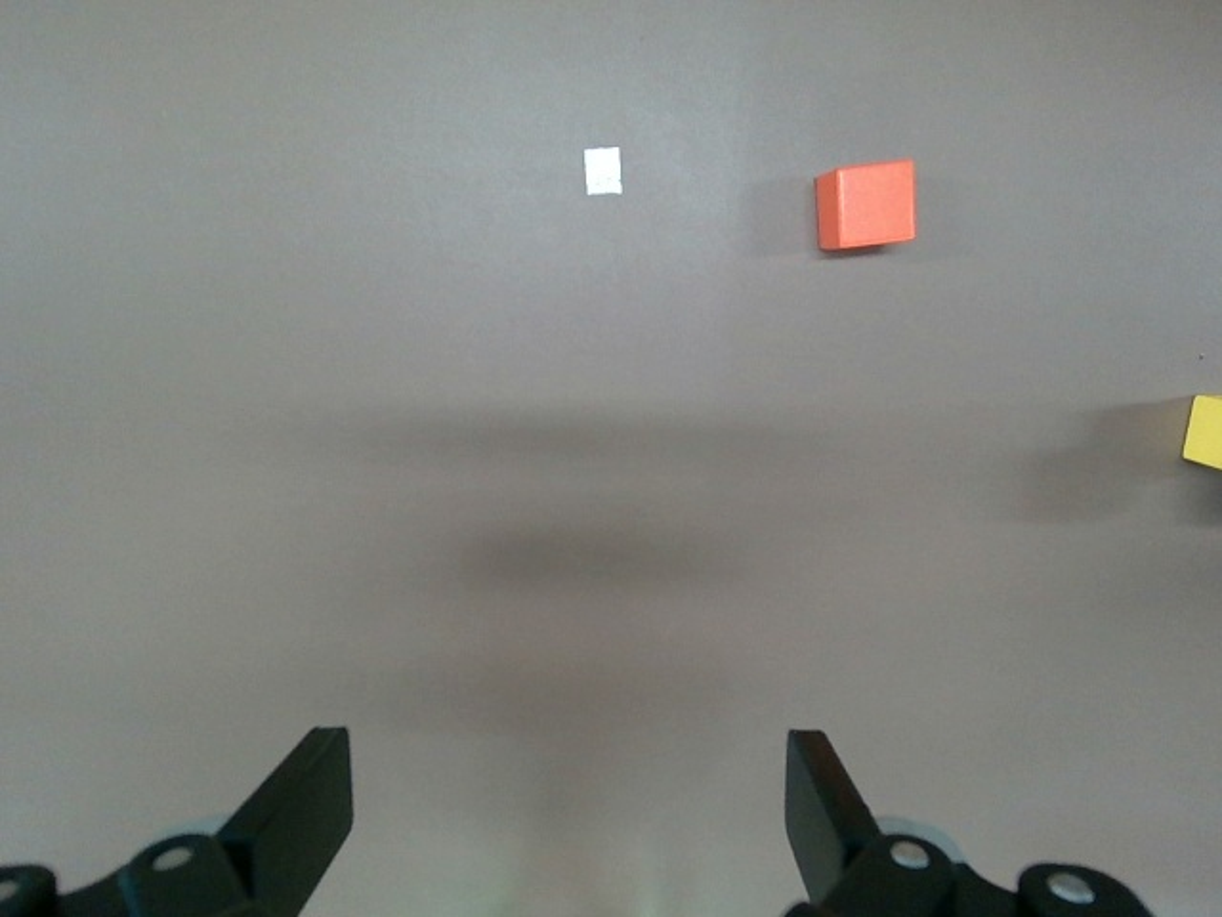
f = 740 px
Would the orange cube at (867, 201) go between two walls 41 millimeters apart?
No
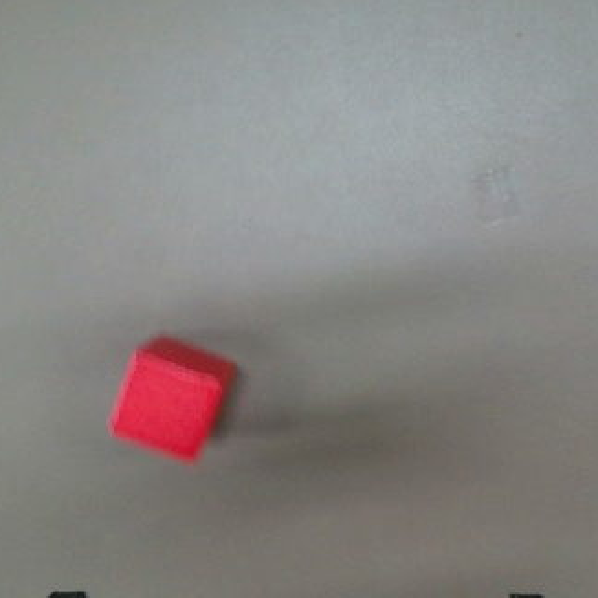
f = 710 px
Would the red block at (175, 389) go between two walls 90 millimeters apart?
Yes
